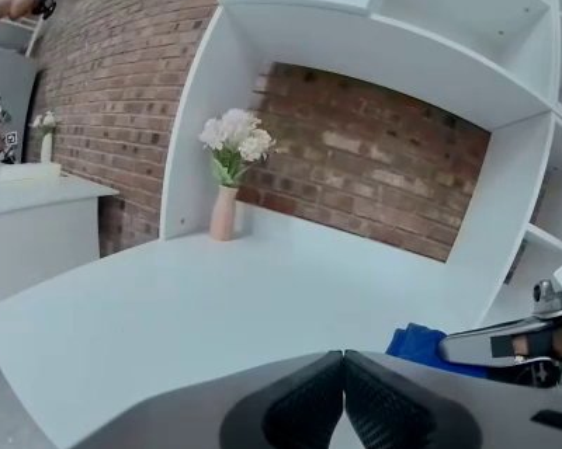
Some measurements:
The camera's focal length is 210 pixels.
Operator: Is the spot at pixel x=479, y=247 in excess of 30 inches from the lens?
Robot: No.
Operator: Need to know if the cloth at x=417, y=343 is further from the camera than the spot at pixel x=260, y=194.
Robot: No.
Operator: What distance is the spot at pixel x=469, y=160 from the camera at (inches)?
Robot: 19.1 inches.
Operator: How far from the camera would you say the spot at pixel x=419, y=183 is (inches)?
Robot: 21.7 inches.
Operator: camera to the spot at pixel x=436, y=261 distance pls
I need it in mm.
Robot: 496 millimeters.
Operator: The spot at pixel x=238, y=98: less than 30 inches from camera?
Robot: Yes.
